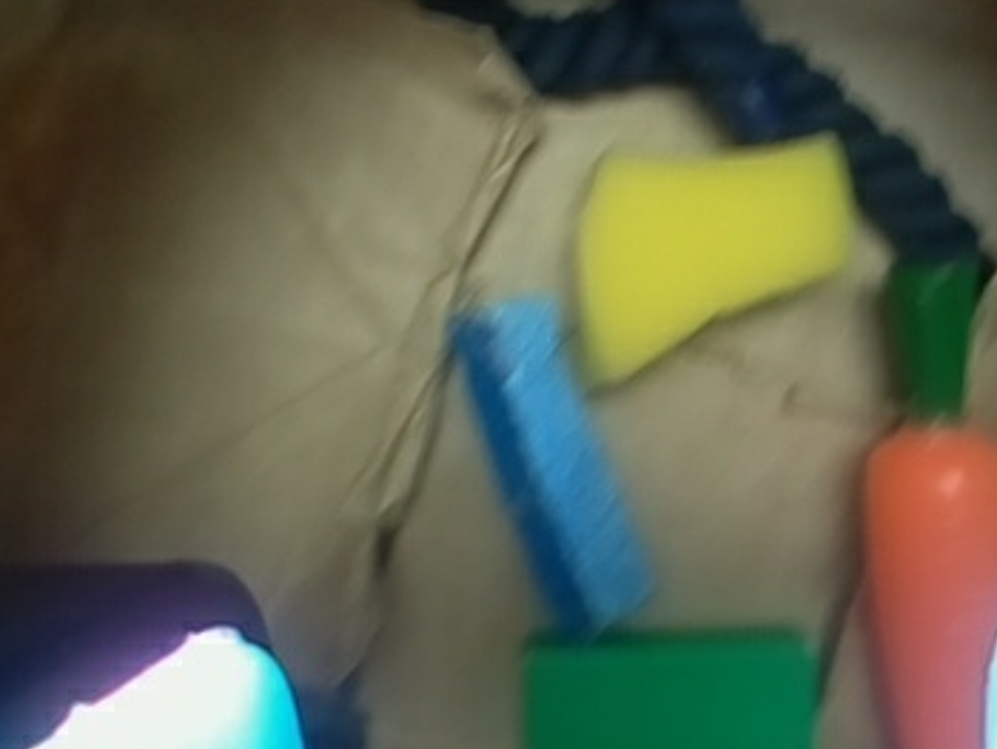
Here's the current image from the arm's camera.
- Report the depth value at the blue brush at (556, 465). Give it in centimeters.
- It's roughly 17.9 cm from the lens.
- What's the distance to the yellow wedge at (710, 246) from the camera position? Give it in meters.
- Looks like 0.178 m.
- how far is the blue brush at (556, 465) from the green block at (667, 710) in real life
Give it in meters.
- 0.060 m
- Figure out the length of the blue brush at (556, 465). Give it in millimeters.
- Looks like 66 mm.
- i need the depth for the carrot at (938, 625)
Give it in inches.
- About 7.0 in from the camera.
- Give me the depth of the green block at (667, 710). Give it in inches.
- I'd estimate 7.6 in.
